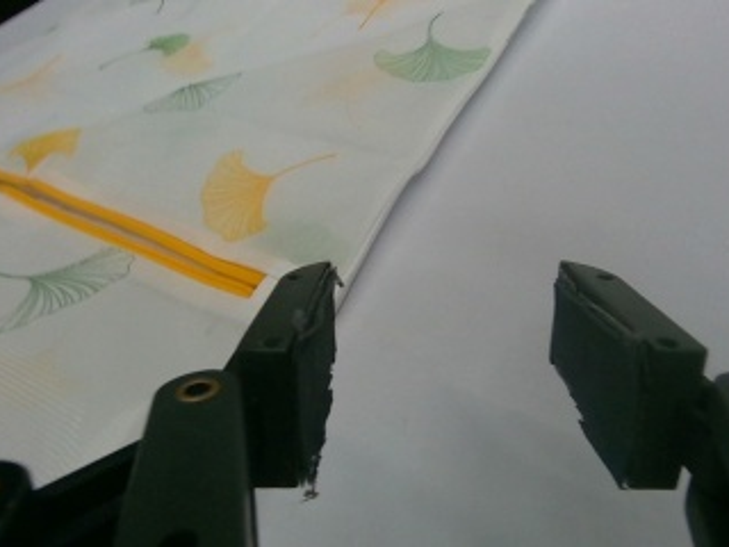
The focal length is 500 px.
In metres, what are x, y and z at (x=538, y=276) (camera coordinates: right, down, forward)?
(0.057, 0.001, 0.159)

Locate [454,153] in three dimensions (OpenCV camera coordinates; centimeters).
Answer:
(3.8, -5.0, 20.4)

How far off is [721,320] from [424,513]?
0.100m

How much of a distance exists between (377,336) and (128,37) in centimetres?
32.9

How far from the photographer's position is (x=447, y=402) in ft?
0.469

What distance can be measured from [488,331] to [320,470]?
0.065 m

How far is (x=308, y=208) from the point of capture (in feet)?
0.682

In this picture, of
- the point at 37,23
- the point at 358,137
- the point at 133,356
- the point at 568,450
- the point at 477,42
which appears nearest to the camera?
the point at 568,450

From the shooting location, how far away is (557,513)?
11.9cm

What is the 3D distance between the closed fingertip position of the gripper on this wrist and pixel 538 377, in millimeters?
49

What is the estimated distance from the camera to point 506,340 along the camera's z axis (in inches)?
5.86

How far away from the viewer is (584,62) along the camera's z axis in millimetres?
217

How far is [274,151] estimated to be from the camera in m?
0.238

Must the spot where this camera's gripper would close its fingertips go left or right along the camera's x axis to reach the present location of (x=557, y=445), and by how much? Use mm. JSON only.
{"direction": "right", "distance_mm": 34}

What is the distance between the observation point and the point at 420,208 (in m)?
0.191

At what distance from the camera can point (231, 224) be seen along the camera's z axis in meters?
0.214

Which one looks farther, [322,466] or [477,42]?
[477,42]

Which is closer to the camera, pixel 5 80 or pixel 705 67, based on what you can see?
pixel 705 67

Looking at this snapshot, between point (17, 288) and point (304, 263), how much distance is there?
135mm

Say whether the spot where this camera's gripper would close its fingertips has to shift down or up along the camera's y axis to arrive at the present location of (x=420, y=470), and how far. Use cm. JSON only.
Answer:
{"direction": "down", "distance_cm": 4.7}

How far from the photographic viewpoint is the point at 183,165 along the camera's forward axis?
250 mm

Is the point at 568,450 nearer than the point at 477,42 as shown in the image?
Yes

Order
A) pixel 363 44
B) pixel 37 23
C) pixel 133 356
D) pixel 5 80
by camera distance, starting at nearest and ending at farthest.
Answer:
pixel 133 356 → pixel 363 44 → pixel 5 80 → pixel 37 23

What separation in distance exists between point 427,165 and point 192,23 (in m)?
0.246

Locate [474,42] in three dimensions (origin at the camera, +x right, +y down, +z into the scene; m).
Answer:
(0.057, -0.119, 0.250)

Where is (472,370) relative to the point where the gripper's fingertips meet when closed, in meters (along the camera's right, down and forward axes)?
(0.015, 0.023, 0.035)

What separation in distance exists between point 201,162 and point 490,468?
19.4 centimetres
